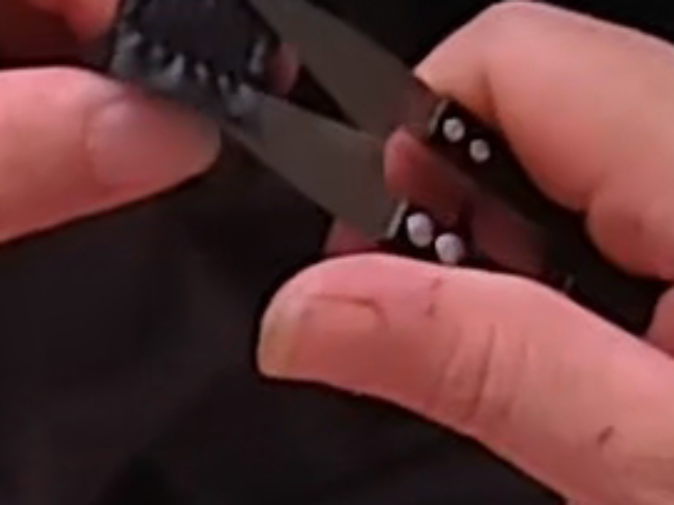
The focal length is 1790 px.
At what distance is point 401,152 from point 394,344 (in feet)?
0.090

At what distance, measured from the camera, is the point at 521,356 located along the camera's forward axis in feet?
0.733

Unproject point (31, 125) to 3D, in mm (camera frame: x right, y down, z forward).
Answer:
(-37, -15, 215)

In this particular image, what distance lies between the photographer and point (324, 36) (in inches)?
9.03

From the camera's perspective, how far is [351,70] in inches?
9.12

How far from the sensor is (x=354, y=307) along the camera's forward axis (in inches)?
8.73

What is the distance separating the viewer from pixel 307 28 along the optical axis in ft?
0.747

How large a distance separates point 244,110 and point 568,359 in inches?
1.99

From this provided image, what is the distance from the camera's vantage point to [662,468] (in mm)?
222

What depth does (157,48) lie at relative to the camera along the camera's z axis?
21.5 centimetres

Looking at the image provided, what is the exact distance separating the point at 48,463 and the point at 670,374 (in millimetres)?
338

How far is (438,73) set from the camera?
237mm

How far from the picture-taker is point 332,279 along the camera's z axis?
22.2cm

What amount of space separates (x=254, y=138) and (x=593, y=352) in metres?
0.050

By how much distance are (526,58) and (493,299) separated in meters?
0.031

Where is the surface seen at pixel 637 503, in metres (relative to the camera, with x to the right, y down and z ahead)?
(0.037, 0.031, 0.224)

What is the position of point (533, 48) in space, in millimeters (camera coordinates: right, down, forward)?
(25, -26, 230)

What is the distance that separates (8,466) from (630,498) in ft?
1.105
